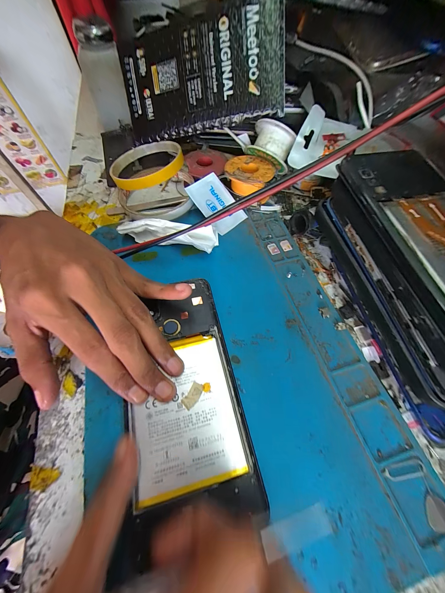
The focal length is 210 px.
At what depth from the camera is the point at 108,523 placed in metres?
0.095

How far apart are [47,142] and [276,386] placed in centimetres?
157.0

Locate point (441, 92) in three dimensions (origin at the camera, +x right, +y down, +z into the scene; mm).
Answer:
(115, -107, 111)

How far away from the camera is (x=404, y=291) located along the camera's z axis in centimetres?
12.8

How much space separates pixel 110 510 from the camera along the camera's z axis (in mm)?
98

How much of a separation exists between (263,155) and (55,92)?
1308 millimetres

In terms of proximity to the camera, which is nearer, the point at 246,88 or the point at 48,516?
the point at 48,516

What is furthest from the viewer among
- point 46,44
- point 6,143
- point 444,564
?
point 6,143

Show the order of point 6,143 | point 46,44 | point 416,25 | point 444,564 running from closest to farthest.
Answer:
point 444,564, point 416,25, point 46,44, point 6,143

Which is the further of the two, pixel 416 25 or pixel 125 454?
pixel 416 25

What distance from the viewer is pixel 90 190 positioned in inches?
10.00

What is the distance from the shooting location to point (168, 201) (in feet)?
0.771

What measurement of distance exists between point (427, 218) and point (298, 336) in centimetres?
11.2

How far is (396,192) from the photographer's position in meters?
0.144

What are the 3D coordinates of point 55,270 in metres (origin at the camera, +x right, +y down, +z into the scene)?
(-0.098, -0.015, 0.125)

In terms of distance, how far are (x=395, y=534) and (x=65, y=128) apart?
5.186 ft

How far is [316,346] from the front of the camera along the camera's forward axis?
0.164m

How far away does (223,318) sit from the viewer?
171mm

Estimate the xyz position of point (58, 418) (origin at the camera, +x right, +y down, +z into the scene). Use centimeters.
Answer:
(-10.8, 8.0, 13.9)

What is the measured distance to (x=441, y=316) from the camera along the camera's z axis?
0.368 ft

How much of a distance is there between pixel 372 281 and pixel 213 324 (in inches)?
4.64

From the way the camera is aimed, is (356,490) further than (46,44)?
No

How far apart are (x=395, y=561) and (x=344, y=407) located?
71mm
